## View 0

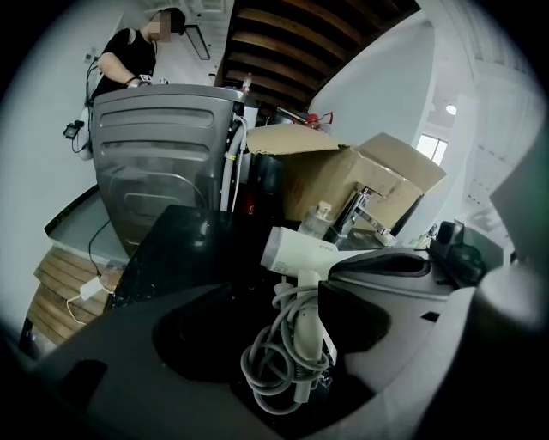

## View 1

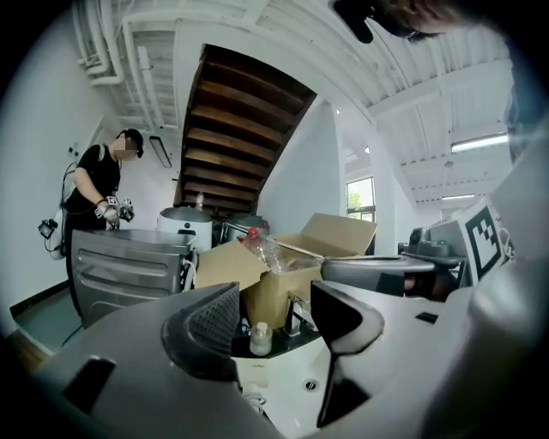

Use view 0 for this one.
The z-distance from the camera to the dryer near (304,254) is 7 inches.
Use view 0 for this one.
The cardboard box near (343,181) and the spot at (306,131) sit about 9 inches from each other.
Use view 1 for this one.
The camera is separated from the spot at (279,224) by 69 inches.
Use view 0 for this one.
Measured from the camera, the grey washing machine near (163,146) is 11 inches away.
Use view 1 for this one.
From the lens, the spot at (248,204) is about 97 inches away.
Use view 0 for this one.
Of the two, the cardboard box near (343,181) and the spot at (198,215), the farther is the cardboard box near (343,181).
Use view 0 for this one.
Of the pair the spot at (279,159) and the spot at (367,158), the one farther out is the spot at (279,159).
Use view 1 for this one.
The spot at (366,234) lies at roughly 28 inches from the camera.
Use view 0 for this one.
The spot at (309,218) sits 12 inches from the camera.
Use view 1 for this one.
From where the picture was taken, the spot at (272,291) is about 17 inches away.
